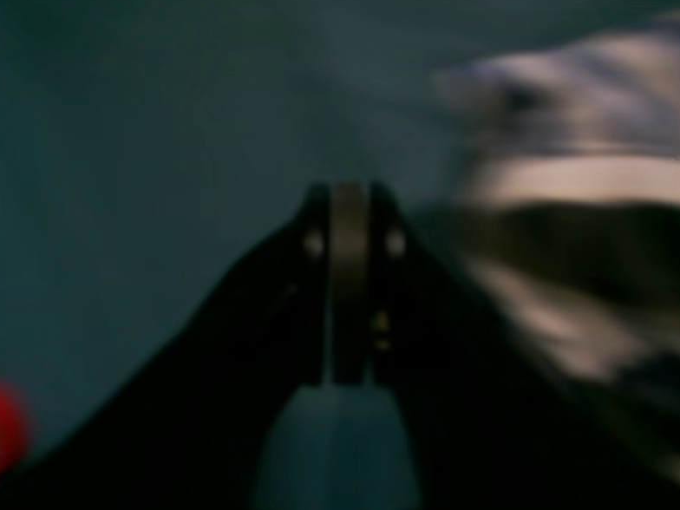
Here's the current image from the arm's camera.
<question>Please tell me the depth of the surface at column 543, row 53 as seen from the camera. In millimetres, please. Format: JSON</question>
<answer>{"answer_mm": 129}</answer>
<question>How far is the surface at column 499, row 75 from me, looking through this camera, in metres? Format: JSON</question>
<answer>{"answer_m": 0.134}</answer>
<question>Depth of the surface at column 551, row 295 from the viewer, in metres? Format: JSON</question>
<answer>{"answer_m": 0.138}</answer>
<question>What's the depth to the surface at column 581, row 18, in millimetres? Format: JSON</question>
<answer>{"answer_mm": 125}</answer>
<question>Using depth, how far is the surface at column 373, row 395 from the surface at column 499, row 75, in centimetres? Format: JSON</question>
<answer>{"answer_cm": 11.0}</answer>
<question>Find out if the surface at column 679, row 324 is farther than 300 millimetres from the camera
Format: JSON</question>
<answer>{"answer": false}</answer>
